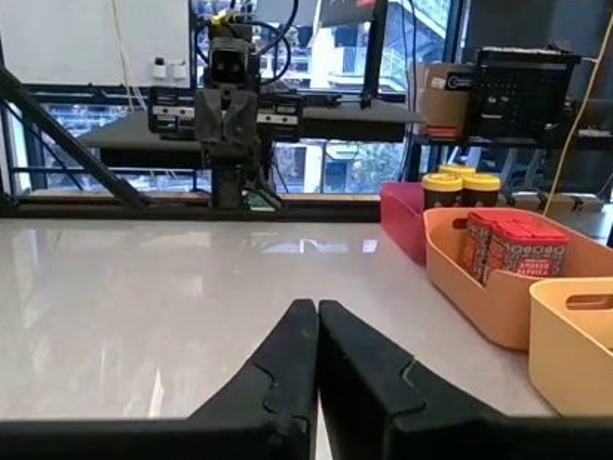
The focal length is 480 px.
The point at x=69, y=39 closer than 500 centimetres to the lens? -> Yes.
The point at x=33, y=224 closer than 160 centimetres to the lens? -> Yes.
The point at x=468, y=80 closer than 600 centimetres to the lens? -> Yes.
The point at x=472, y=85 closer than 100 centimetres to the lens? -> No.
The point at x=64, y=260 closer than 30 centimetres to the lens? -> No.
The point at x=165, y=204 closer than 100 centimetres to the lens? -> Yes.
